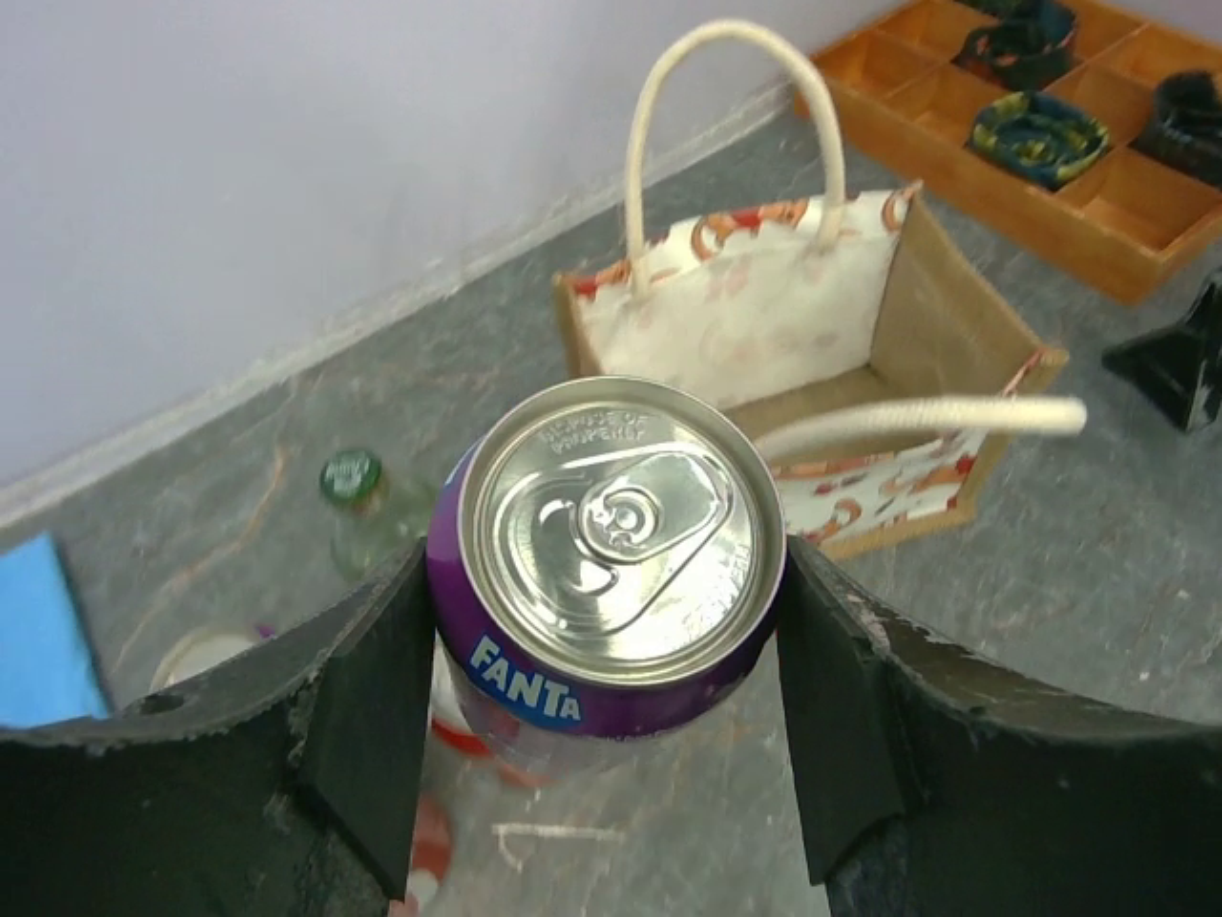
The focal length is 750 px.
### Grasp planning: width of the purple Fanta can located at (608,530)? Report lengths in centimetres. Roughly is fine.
6

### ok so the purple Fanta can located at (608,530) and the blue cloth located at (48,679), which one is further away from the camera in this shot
blue cloth

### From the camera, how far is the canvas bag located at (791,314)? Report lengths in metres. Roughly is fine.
0.46

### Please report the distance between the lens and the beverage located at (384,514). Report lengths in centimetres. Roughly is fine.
33

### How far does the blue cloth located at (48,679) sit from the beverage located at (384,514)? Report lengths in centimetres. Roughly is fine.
28

